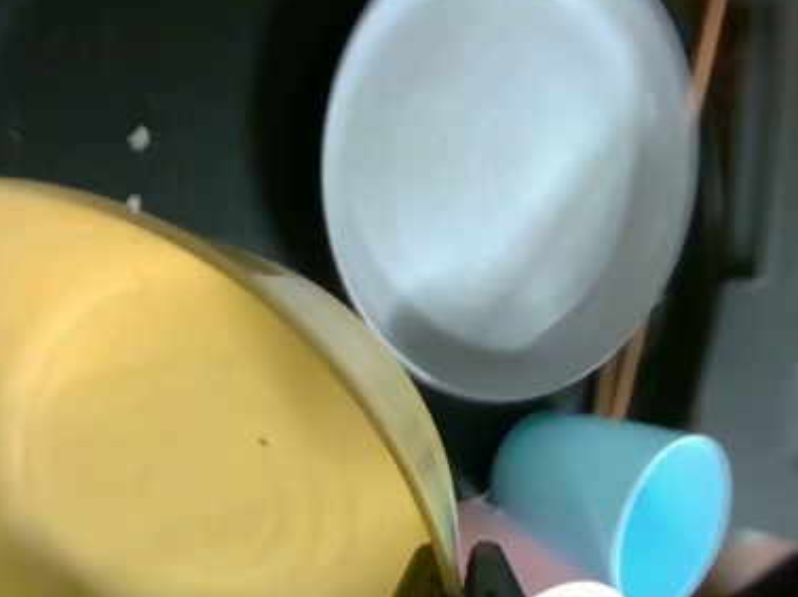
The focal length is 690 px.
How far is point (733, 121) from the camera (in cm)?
37.7
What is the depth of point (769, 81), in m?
0.354
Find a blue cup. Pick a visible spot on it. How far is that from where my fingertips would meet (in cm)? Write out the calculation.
Where the fingertips would meet: at (459, 581), depth ≈ 9.5 cm
Blue cup: at (613, 486), depth ≈ 26.0 cm
Ahead = object depth - fingertip depth = 26.0 - 9.5 = 16.5 cm
Right of the fingertips ≈ 5.7 cm
Down from the fingertips ≈ 2.2 cm
Straight-line distance = √(ahead² + right² + down²) = √(16.5² + 5.7² + 2.2²) = 17.6 cm
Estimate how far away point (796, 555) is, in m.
0.544
